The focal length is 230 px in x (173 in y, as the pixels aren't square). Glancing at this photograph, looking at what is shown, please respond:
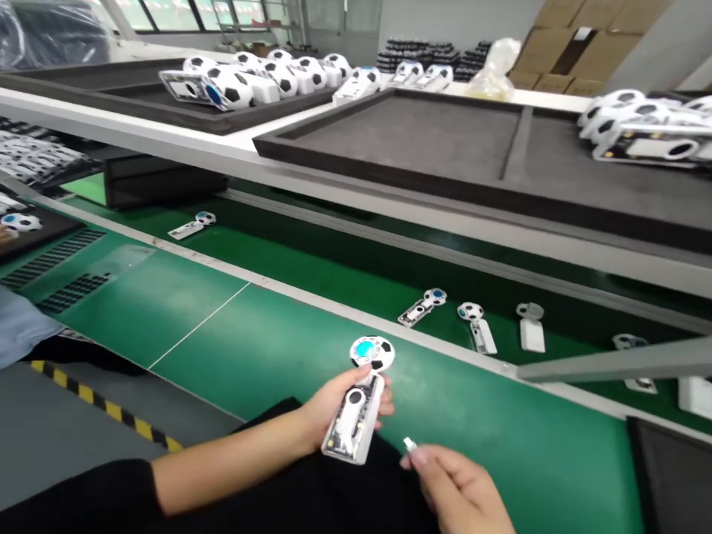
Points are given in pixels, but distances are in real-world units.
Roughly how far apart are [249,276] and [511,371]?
2.674 ft

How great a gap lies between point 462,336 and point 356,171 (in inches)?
25.55

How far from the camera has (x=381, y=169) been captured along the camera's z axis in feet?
0.752

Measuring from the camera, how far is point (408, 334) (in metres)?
0.621

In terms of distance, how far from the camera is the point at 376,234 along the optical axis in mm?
887

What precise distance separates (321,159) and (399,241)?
2.120ft

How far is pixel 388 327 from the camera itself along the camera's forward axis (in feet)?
2.065

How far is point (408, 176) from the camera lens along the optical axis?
0.223m

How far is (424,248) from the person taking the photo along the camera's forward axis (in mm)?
825

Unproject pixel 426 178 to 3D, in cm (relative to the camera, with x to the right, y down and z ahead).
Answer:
(6.7, -11.0, 21.8)

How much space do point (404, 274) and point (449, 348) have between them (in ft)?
2.172

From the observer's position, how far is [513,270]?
2.377 feet

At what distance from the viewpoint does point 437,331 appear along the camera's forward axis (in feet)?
2.171

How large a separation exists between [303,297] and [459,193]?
0.578 metres

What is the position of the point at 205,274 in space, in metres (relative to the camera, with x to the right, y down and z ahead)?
(-0.476, 0.031, 0.759)

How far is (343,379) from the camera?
29.3 cm

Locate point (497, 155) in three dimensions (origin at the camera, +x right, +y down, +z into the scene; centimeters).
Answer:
(17.5, -18.3, 28.3)
